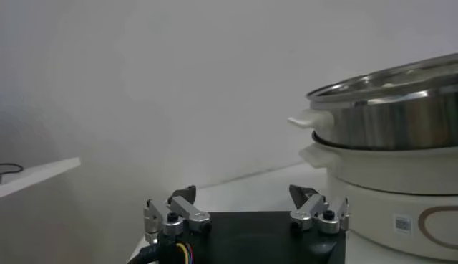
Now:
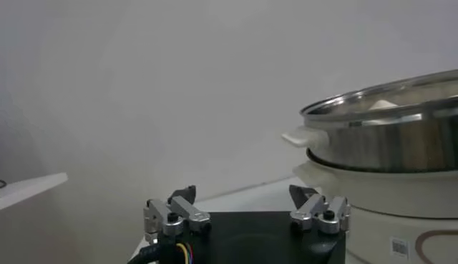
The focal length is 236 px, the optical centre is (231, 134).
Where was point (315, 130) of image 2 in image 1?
[321, 112]
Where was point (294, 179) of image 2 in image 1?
[301, 165]
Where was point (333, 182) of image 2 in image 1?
[338, 162]
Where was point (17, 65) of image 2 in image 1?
[28, 54]
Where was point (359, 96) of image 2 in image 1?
[366, 81]
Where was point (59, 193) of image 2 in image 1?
[71, 179]
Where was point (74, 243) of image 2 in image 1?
[85, 227]
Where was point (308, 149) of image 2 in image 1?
[314, 132]
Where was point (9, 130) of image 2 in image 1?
[22, 118]
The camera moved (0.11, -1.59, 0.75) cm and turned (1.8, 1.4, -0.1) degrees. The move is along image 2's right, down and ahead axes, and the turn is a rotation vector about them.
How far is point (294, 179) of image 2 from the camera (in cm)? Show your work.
Match in image 1: (301, 165)
Lens distortion: small
Without the rotation = (301, 165) rotated by (-1.8, -1.4, 0.1) degrees = (295, 172)
Disparity in y = 172 − 179 = -7 px, too small to triangulate
Estimated depth ≈ 68.2 cm
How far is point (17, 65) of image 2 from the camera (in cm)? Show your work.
Match in image 1: (28, 54)
Lens distortion: small
Without the rotation = (28, 54) rotated by (-1.8, -1.4, 0.1) degrees = (20, 60)
Disparity in y = 60 − 65 = -5 px, too small to triangulate
Estimated depth ≈ 62.9 cm
